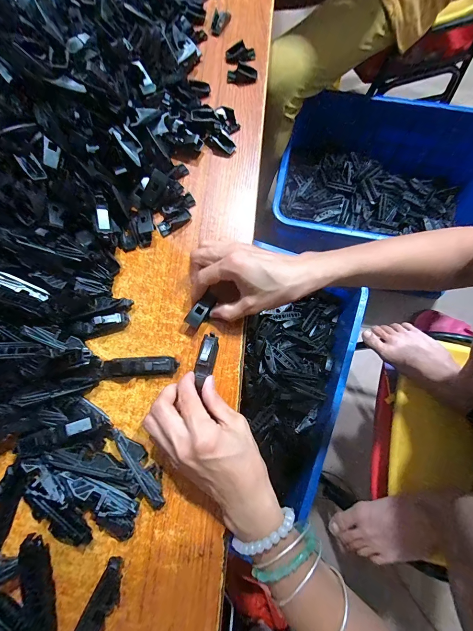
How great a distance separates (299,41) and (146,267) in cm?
53.7

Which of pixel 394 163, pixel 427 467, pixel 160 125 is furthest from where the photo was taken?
pixel 394 163

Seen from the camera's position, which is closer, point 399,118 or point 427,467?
point 427,467

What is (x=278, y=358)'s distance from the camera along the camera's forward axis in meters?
0.646

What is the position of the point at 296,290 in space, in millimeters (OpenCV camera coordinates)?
(56, -24, 269)

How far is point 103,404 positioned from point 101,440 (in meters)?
0.035

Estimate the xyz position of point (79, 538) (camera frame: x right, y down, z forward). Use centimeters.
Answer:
(-14.1, 20.0, 25.5)

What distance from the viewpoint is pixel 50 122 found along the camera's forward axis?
30.0cm

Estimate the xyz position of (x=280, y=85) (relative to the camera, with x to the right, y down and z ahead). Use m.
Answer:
(0.088, -0.457, 0.568)

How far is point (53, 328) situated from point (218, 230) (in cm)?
20.9

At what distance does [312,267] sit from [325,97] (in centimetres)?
72.7

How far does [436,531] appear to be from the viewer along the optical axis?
15.29 inches

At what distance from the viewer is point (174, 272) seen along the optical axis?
331 millimetres

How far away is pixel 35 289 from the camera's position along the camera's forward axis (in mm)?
304

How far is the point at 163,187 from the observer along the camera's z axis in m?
0.339

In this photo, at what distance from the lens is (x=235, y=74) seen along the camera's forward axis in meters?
0.386

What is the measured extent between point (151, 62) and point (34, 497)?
1.596ft

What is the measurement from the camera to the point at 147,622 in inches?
9.87

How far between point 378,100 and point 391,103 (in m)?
0.034

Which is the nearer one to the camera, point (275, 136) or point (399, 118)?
point (275, 136)

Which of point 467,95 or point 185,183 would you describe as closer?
point 185,183

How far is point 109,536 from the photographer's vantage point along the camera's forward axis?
266 mm

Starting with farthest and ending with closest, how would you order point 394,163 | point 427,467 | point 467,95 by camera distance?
point 467,95
point 394,163
point 427,467
